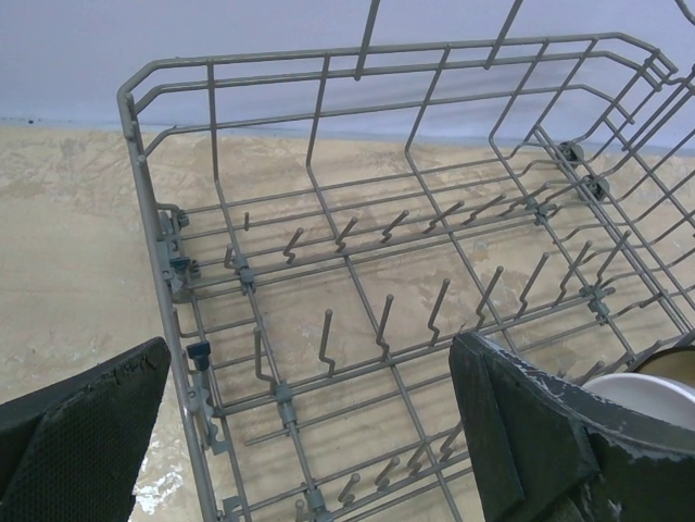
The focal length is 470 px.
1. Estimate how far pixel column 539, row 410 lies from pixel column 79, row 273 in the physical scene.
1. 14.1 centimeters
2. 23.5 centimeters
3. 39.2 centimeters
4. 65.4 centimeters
3
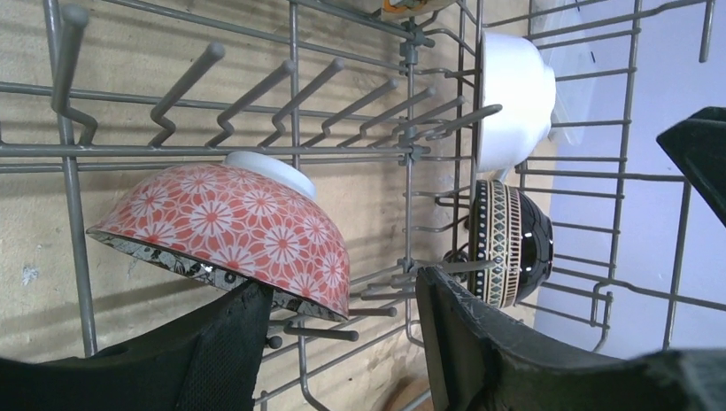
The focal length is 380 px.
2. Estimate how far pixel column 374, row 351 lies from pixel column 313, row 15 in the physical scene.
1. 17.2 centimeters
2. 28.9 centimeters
2
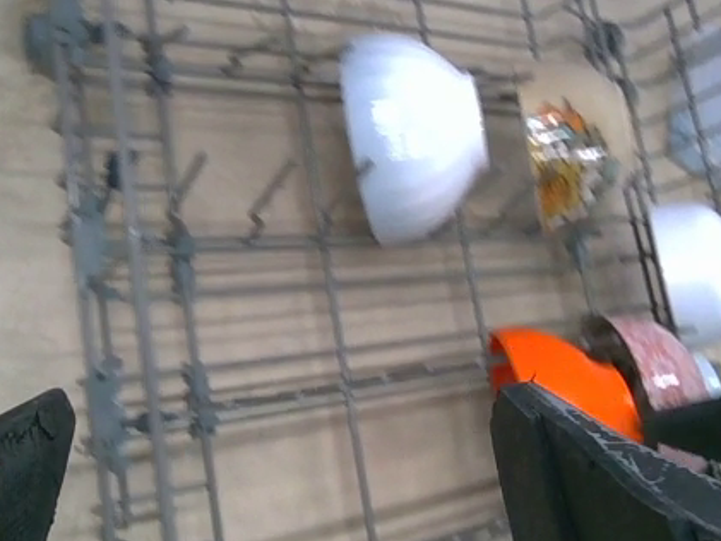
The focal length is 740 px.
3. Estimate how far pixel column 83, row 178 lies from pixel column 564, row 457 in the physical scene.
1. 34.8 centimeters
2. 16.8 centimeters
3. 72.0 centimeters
1
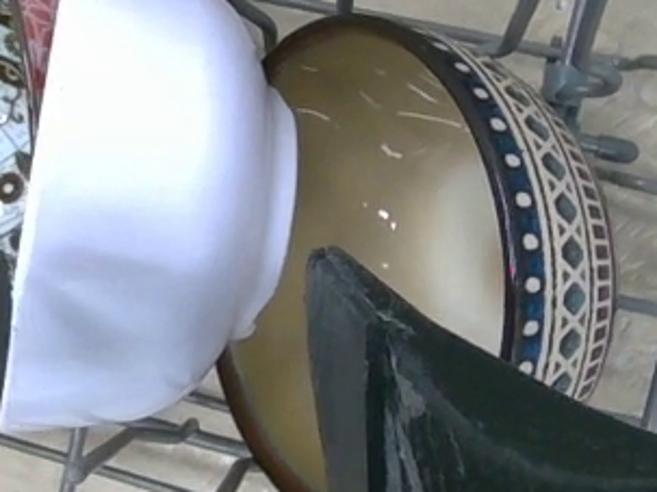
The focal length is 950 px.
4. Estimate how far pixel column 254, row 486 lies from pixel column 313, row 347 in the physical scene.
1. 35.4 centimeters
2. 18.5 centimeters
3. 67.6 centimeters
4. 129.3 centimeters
2
